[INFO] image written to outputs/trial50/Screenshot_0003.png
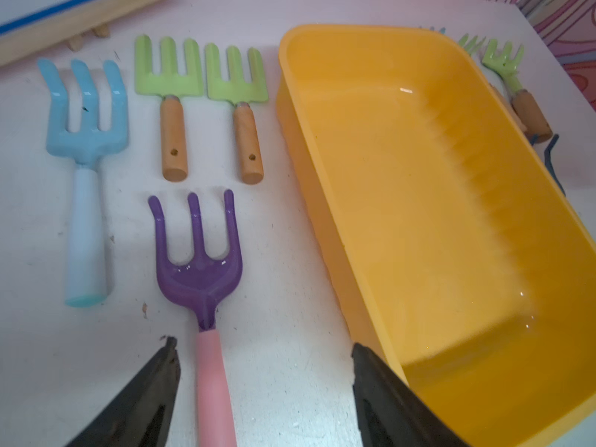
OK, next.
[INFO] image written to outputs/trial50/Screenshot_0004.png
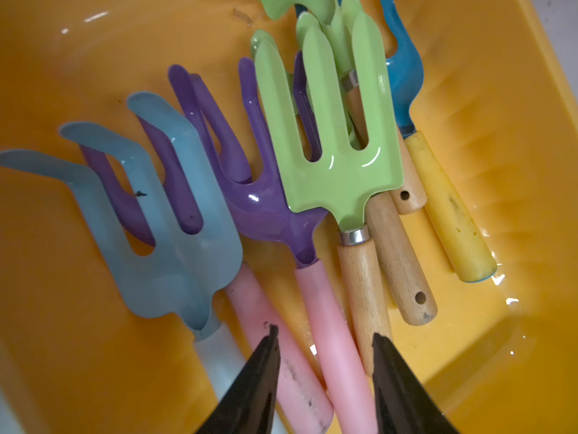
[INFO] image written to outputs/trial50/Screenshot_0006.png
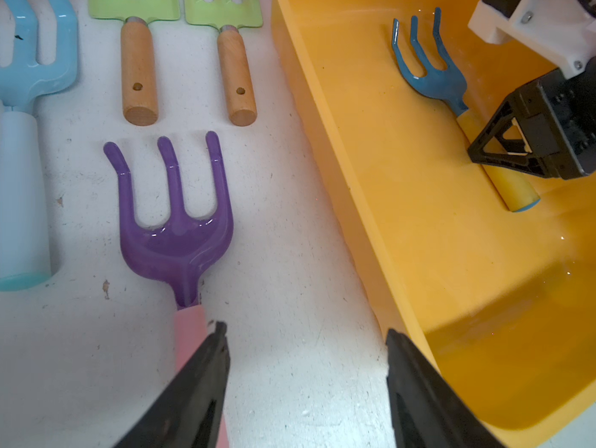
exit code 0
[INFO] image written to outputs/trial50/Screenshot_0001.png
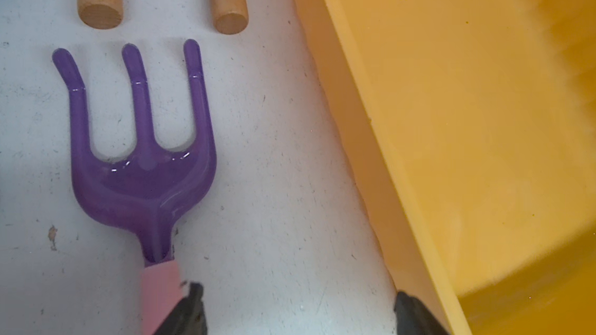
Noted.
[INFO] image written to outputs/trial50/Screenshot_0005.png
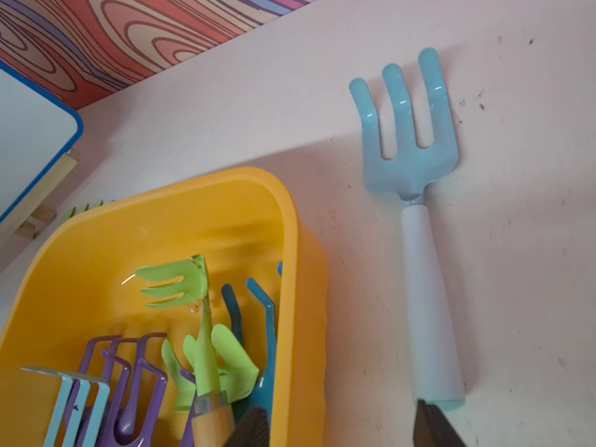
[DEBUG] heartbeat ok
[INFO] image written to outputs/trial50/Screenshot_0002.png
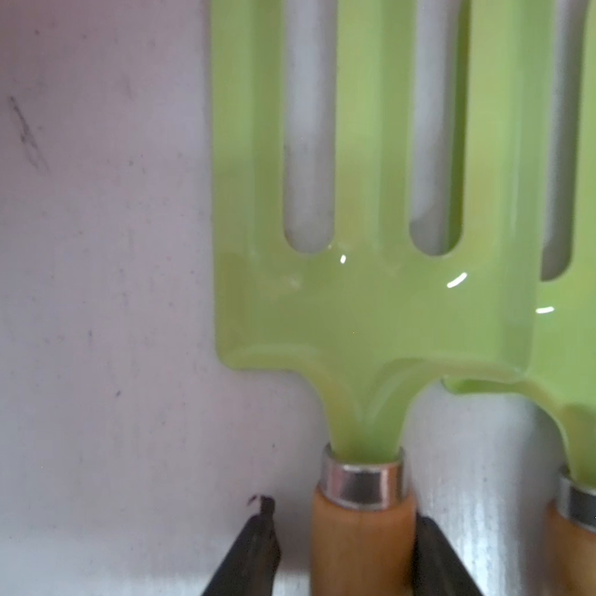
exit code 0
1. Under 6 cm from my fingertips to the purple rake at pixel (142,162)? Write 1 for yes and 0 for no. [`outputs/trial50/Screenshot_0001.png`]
0
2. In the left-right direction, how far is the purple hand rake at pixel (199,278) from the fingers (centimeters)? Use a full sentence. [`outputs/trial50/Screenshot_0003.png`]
The side offset from the fingertips to the purple hand rake at pixel (199,278) works out to 5 cm to the left.
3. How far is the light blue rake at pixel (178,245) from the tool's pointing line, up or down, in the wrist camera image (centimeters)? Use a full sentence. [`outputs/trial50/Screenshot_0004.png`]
According to the wrist camera, the light blue rake at pixel (178,245) sits relative to the claw's center line at 2 cm up.
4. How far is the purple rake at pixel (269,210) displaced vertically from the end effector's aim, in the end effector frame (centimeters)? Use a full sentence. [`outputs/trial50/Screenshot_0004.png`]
The up/down offset of the purple rake at pixel (269,210) from the tool axis, in the end effector's frame, is 3 cm up.
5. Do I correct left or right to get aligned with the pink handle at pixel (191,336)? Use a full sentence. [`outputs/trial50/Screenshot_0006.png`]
The pink handle at pixel (191,336) lies to the gripper's left.
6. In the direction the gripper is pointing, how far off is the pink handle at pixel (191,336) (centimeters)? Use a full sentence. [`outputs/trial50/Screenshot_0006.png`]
Only counting the approach direction, the pink handle at pixel (191,336) is forward of the fingertip plane by 5 cm.
